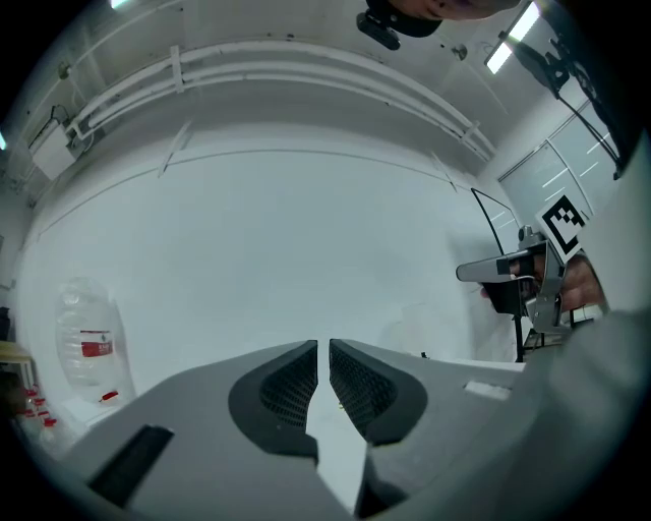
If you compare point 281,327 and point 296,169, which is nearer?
point 281,327

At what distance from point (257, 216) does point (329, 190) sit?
42.0 centimetres

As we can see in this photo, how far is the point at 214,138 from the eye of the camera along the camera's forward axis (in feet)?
2.69

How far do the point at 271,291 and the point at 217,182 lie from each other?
2.250ft

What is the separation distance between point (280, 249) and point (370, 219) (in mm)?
521

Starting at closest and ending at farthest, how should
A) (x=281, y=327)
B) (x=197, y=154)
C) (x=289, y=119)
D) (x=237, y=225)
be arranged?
(x=281, y=327)
(x=237, y=225)
(x=197, y=154)
(x=289, y=119)

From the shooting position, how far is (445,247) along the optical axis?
3.029ft

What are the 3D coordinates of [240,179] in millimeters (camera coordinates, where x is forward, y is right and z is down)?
(732, -471, -454)

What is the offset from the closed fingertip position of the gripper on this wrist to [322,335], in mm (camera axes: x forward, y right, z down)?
(461, -18, 240)

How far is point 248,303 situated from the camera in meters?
0.55

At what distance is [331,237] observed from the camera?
72.9 cm

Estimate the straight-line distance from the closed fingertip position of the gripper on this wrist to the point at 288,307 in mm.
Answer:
510

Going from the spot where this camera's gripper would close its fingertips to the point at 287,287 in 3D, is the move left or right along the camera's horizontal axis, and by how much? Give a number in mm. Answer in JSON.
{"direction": "left", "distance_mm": 162}

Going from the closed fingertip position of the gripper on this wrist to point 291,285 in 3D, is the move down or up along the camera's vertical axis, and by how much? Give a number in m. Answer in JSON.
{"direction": "down", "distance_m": 0.045}

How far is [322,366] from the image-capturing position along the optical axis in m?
0.53

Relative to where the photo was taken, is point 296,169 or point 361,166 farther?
point 361,166

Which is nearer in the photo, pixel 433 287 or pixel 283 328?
pixel 283 328

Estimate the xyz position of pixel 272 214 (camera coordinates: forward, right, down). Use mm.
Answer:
(701, -257, -227)

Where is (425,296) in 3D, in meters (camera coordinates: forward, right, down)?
(0.746, 0.550, 0.195)

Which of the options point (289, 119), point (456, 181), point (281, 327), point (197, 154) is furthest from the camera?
point (456, 181)

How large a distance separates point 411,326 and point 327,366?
0.36 meters

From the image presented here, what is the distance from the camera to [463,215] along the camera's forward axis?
117.8 centimetres

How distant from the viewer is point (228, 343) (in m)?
0.48

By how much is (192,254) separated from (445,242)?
1499 mm

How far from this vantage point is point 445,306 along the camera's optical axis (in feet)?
2.48

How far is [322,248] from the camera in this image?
2.296ft

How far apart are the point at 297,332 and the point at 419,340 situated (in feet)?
1.52
